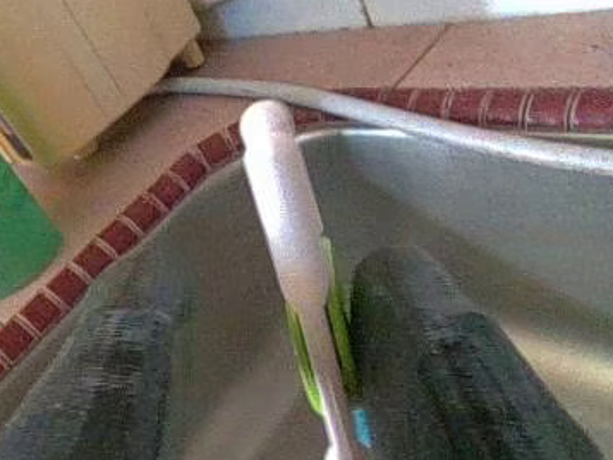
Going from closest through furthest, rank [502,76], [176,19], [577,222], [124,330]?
[124,330] → [577,222] → [502,76] → [176,19]

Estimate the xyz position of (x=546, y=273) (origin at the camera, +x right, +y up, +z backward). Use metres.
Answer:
(0.103, -0.019, -0.314)

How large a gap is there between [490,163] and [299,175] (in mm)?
207

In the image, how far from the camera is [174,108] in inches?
16.99

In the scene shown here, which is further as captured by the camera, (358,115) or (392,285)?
(358,115)

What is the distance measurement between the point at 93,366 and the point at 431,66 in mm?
314

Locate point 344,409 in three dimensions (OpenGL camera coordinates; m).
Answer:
(0.005, -0.026, -0.103)

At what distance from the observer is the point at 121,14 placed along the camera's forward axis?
41.6cm

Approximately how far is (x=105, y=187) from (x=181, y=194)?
0.177 ft

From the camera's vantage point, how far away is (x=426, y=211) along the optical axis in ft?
1.087

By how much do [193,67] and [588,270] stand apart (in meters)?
0.281

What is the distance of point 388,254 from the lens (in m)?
0.101

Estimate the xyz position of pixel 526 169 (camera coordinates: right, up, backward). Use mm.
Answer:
(84, 24, -278)

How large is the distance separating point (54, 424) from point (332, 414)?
5.2 cm

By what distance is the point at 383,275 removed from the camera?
0.309ft

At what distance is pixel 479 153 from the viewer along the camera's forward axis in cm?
28.9

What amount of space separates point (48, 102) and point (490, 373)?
364 mm

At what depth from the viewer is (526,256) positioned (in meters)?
0.313

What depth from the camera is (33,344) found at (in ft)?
1.073

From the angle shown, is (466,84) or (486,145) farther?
(466,84)

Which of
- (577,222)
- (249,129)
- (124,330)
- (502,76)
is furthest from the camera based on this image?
(502,76)

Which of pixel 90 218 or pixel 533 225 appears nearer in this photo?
pixel 533 225

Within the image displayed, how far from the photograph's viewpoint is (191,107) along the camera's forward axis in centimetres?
42.3
